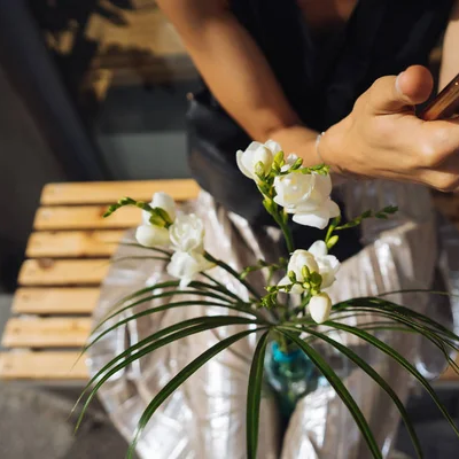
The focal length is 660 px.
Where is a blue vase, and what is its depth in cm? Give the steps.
Pixel: (288, 375)
Edge pixels: (275, 341), (288, 418)
Size in the image = √((288 − 275)² + (418 − 341)²) = 78 px
Actual size ≈ 10.5 cm
Distance = focal length × actual size / size in the image = 660 × 10.5 / 78 = 88.8 cm
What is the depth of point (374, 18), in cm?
80.7
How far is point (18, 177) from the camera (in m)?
1.51
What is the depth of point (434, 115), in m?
0.62
